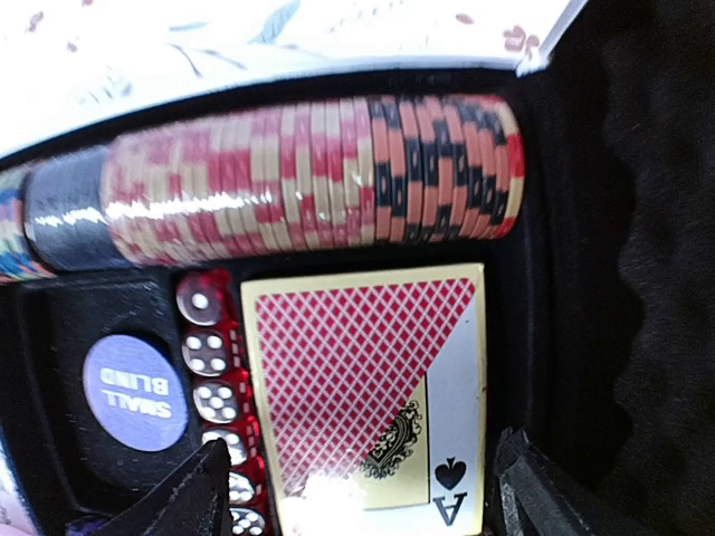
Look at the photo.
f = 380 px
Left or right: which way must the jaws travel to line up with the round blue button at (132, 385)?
left
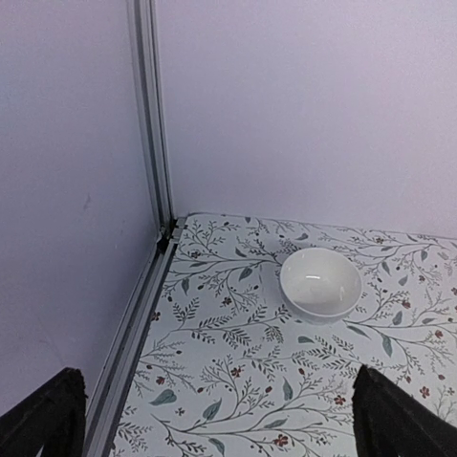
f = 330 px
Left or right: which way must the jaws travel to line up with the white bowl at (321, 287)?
right
